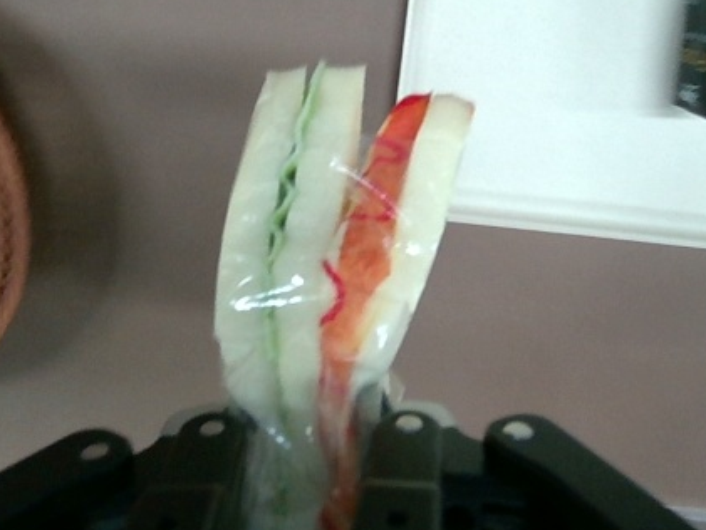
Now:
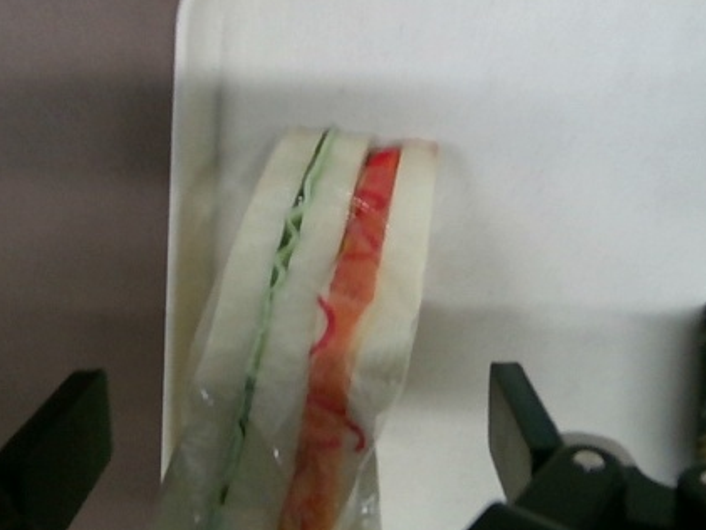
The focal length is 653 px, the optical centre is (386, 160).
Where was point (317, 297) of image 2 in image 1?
moved
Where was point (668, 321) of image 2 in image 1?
out of view
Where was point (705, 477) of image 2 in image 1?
on the gripper
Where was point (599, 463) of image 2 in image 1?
on the gripper
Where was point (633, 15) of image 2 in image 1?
out of view
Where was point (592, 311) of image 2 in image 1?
out of view
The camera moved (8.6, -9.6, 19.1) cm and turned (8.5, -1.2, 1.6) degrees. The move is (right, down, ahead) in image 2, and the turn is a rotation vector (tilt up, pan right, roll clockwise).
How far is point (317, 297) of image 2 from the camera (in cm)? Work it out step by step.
Match in image 1: it moved, so can't triangulate
Depth: about 15.8 cm
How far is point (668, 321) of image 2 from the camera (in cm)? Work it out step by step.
Match in image 1: out of view, so can't triangulate
Depth: about 20.6 cm
